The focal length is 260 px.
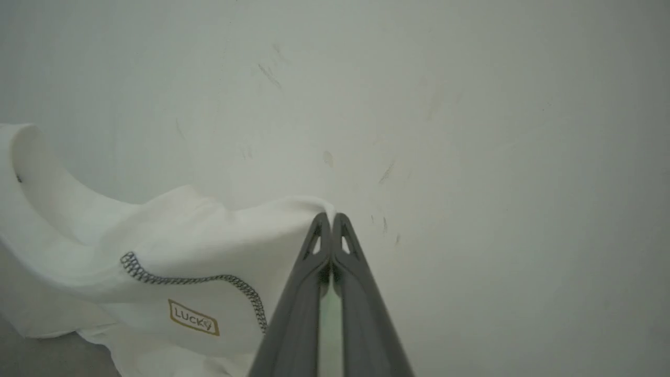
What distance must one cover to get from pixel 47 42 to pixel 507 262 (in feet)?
1.975

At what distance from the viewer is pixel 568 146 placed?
18.4 cm

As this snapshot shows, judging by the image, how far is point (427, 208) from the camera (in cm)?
23.1

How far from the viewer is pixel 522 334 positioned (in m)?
0.240

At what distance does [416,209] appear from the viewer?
0.770ft

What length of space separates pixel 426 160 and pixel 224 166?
0.211 meters

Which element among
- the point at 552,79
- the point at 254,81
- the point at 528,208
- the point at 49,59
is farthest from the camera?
the point at 49,59

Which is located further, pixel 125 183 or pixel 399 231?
pixel 125 183

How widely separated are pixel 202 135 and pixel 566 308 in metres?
0.393

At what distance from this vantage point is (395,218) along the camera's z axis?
0.800 feet

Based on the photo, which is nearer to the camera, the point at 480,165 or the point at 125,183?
the point at 480,165

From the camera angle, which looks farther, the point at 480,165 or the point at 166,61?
the point at 166,61

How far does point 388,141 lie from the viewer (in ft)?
0.735

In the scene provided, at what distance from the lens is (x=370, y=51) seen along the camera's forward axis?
0.678ft

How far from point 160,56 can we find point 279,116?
0.498 feet

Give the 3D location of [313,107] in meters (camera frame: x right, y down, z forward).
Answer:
(-0.017, -0.073, 0.236)

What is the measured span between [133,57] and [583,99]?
0.422m

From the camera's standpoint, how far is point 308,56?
0.734 feet

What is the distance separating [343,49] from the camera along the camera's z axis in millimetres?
213

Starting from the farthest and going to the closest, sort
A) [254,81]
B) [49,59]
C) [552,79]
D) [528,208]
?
1. [49,59]
2. [254,81]
3. [528,208]
4. [552,79]

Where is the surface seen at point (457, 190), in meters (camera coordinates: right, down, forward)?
(0.106, 0.003, 0.219)

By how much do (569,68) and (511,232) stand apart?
12.9 cm

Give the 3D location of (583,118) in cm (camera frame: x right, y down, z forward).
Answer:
(17.8, -4.9, 17.6)
